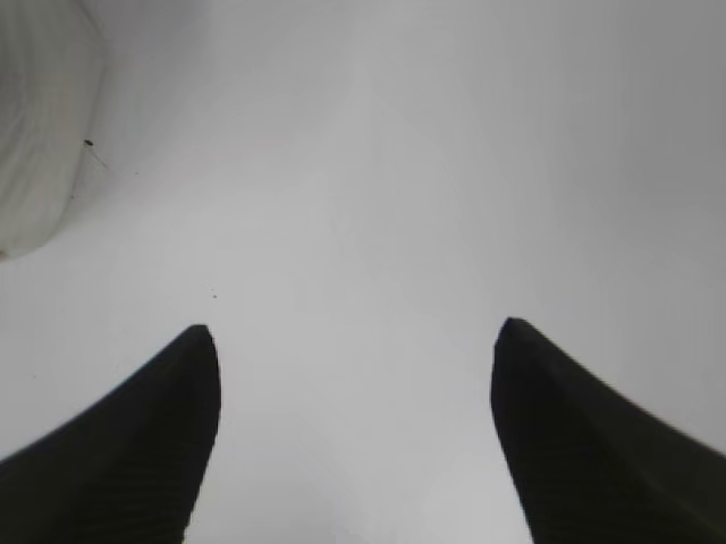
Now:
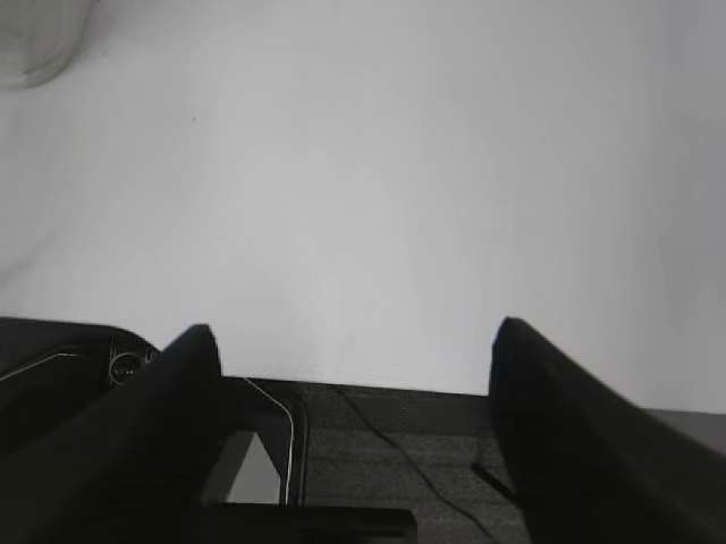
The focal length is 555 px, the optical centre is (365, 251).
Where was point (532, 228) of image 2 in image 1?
hidden
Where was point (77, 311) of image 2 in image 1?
hidden
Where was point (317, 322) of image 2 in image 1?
[336, 511]
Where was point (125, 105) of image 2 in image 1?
[110, 281]
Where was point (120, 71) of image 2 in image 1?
[102, 241]
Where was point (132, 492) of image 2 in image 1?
on the gripper
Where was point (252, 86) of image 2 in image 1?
[259, 253]
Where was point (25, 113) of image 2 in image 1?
out of view
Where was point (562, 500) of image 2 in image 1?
on the gripper
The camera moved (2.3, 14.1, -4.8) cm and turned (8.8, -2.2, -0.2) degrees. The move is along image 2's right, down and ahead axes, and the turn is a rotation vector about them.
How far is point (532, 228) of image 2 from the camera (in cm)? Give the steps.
Match in image 1: hidden, so can't triangulate
Estimated depth ≈ 33.4 cm
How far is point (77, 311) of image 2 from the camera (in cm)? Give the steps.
Match in image 1: hidden, so can't triangulate
Estimated depth ≈ 31.4 cm
